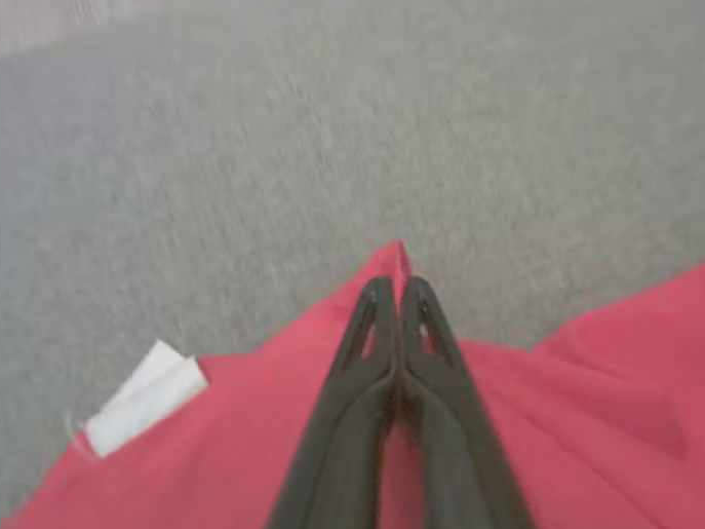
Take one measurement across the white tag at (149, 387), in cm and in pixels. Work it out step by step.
Real span: about 3.9 cm
Endpoints: (85, 435), (193, 355)
Span in the image = sqrt((193 - 85)^2 + (435 - 355)^2) = 134 px
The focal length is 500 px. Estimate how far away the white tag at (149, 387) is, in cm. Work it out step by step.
Distance from the camera = focal length * real span / span in the image = 500 * 3.9 / 134 = 14.6 cm
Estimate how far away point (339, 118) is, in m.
0.19
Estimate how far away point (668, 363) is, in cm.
14.6
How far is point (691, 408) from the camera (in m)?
0.14
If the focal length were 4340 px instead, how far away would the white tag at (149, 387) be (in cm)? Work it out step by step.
Distance from the camera = focal length * real span / span in the image = 4340 * 3.9 / 134 = 126.3 cm
